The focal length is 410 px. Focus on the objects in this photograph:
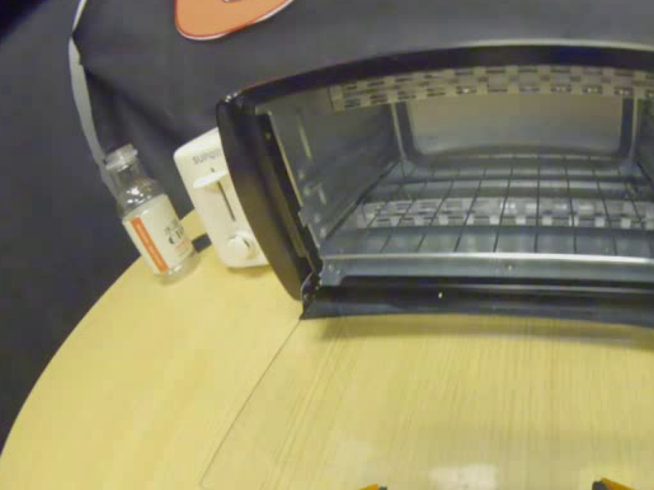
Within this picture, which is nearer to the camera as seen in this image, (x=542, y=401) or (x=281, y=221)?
(x=542, y=401)

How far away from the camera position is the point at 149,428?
27.6 cm

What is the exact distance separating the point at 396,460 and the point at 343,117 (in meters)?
0.28

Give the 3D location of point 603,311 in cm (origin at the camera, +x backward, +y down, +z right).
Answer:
(-19.6, 4.0, 16.0)

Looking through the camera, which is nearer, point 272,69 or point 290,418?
point 290,418

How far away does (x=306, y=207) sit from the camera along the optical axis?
0.29 m

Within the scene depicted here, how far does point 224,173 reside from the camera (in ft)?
1.20

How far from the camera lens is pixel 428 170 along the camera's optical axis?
41.6cm

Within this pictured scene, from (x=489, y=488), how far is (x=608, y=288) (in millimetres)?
152

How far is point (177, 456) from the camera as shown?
240mm

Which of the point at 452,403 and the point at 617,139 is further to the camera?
the point at 617,139

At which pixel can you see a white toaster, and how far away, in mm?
(220, 199), 390 mm

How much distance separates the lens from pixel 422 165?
42.4 cm

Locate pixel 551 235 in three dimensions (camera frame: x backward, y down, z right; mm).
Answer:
(-284, -14, 170)

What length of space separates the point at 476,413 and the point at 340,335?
123mm

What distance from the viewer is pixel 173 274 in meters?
0.50

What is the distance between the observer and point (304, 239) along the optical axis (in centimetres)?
28.7

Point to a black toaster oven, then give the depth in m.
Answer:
(544, 183), 0.348 m

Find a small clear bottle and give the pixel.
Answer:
(149, 212)

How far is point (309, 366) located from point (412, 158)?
0.896 feet
